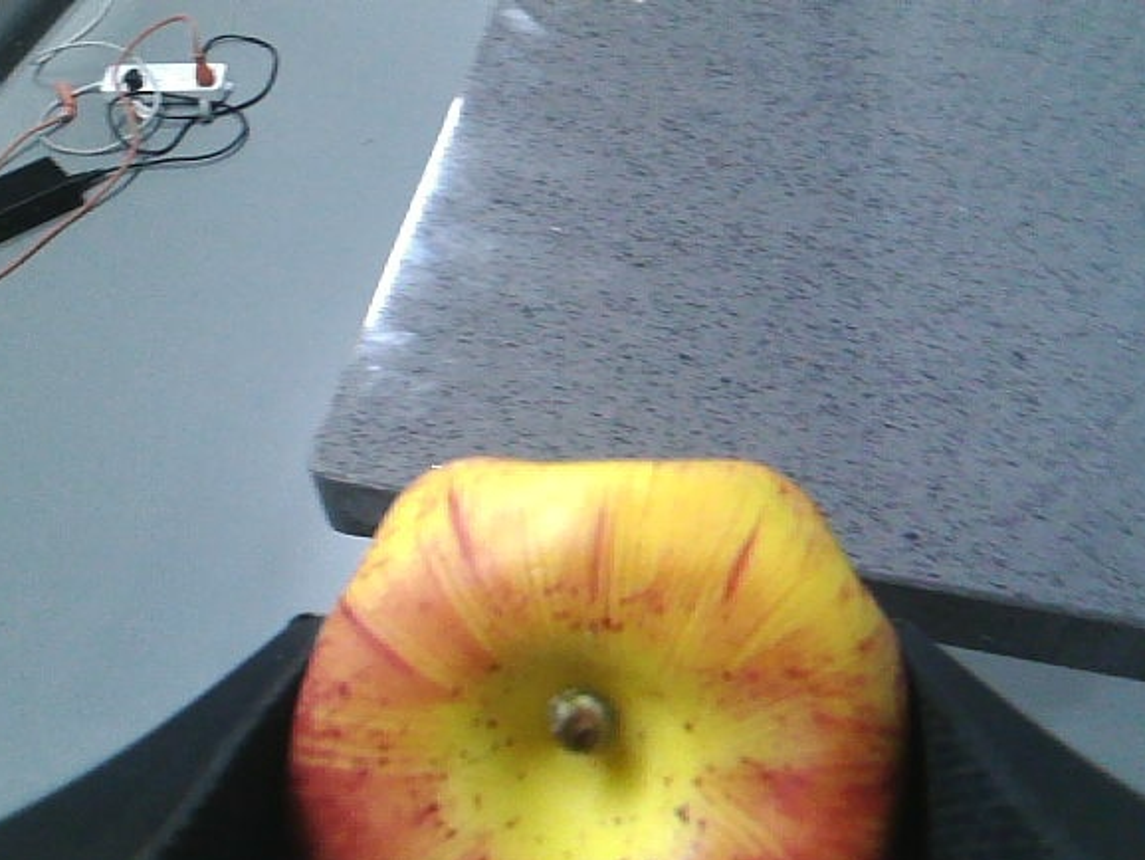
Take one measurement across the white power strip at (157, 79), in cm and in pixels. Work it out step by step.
Physical size ≈ 22.0 cm
Opposite edges: (104, 77), (226, 82)
Size in pixels = sqrt((226 - 104)^2 + (82 - 77)^2) = 122 px
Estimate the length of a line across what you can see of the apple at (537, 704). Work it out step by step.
Physical size ≈ 5.9 cm
Opposite edges: (298, 704), (904, 704)
Size in pixels = 904 - 298 = 606 px
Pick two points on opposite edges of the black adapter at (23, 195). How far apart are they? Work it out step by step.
Physical size ≈ 9.6 cm
Opposite edges: (13, 172), (36, 224)
Size in pixels = sqrt((36 - 13)^2 + (224 - 172)^2) = 57 px
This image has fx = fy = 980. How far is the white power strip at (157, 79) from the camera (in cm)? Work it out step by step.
Distance = focal length * physical size / size in pixels = 980 * 22.0 / 122 = 176.7 cm
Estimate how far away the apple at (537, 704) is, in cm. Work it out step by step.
Distance = focal length * physical size / size in pixels = 980 * 5.9 / 606 = 9.5 cm
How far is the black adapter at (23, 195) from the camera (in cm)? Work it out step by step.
Distance = focal length * physical size / size in pixels = 980 * 9.6 / 57 = 165.1 cm
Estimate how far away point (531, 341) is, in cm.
38.6
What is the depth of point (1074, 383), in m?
0.390
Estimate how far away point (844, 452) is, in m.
0.362
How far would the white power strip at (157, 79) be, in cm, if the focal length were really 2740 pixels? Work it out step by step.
Distance = focal length * physical size / size in pixels = 2740 * 22.0 / 122 = 494.1 cm
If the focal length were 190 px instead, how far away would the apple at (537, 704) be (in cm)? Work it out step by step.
Distance = focal length * physical size / size in pixels = 190 * 5.9 / 606 = 1.8 cm
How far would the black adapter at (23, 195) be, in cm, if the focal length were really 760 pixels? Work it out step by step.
Distance = focal length * physical size / size in pixels = 760 * 9.6 / 57 = 128.0 cm
